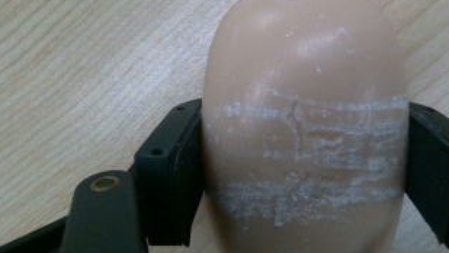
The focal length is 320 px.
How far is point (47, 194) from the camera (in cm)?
11.0
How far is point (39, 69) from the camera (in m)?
0.104
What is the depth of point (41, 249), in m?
0.063
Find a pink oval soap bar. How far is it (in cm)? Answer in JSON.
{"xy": [305, 102], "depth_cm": 6.9}
